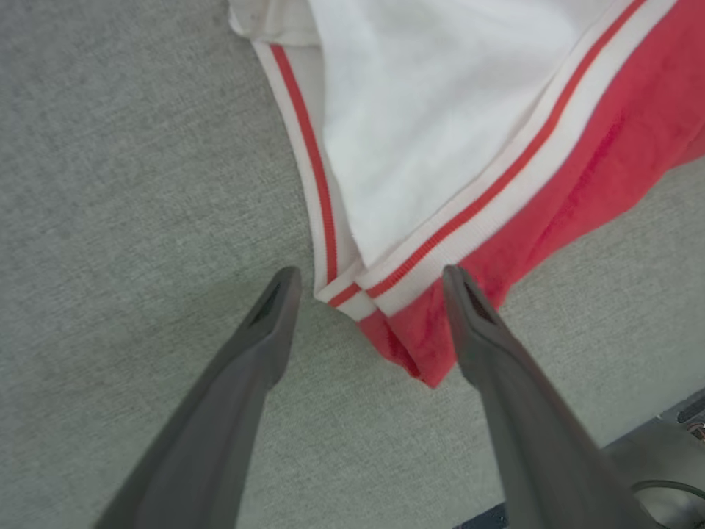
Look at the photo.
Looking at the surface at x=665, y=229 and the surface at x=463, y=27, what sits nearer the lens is the surface at x=463, y=27.
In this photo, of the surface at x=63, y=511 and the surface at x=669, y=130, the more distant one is the surface at x=63, y=511.
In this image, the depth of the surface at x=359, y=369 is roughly 14 cm.
